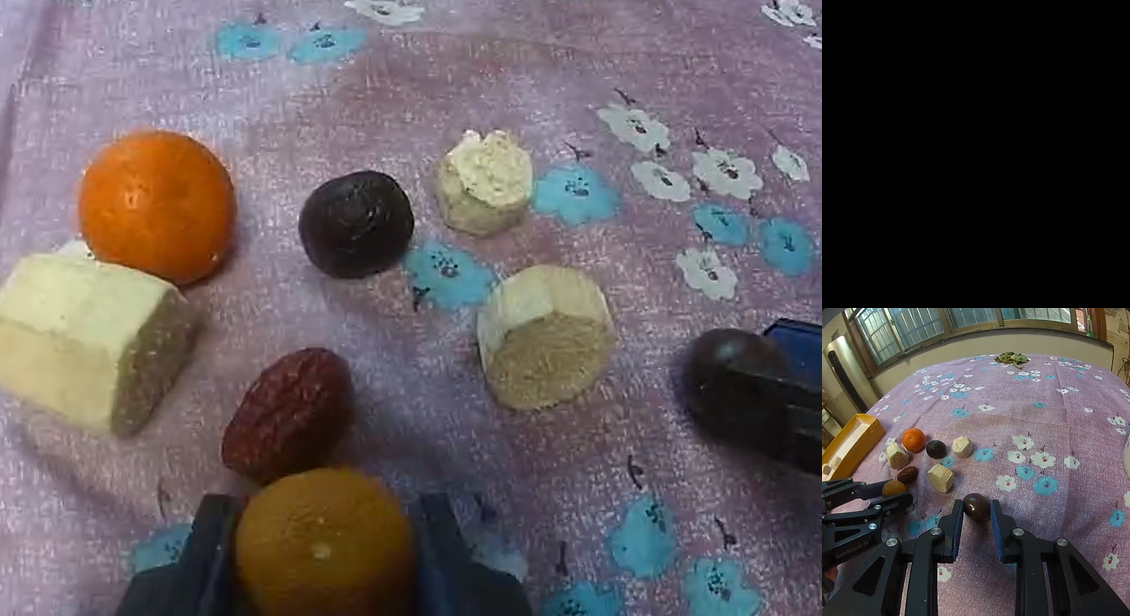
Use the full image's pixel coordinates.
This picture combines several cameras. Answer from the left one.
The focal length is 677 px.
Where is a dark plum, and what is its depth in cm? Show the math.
Location: (357, 224)
Edges: (302, 243), (411, 207)
Apparent size = √((411 - 302)² + (243 - 207)²) = 115 px
Real size ≈ 2.6 cm
Distance from the camera = focal length · real size / apparent size = 677 · 2.6 / 115 = 15.3 cm
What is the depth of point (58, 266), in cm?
12.1
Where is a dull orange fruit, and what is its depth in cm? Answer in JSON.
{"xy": [324, 561], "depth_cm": 9.9}
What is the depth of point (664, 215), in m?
0.173
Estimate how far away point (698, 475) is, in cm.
13.3
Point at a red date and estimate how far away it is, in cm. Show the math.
Location: (285, 413)
Edges: (253, 485), (333, 352)
Apparent size = √((333 - 253)² + (485 - 352)²) = 155 px
Real size ≈ 3.0 cm
Distance from the camera = focal length · real size / apparent size = 677 · 3.0 / 155 = 13.1 cm
